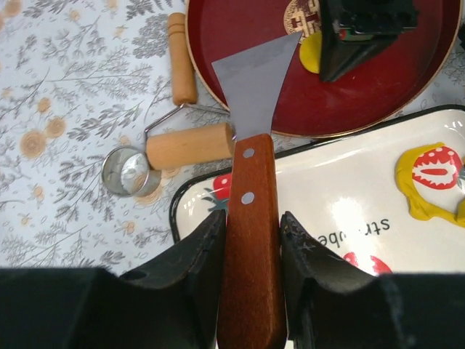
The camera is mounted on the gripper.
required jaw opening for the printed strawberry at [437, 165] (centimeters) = 4
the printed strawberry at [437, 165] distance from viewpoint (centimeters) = 33
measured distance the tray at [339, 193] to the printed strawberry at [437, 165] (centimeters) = 11
